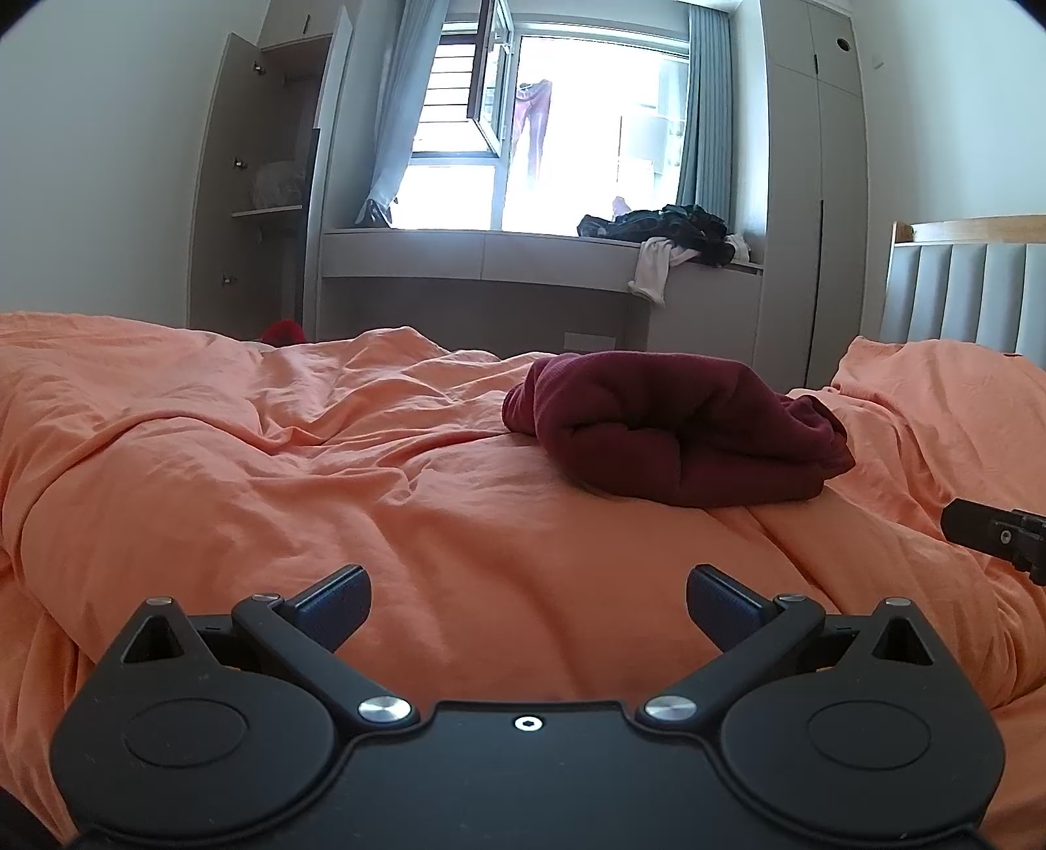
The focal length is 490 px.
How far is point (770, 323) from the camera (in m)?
1.812
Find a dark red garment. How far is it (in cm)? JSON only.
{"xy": [680, 432], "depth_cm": 27.4}
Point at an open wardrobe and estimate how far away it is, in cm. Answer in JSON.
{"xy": [262, 184], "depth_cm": 183.4}
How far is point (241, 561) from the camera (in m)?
0.176
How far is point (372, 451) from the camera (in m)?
0.402
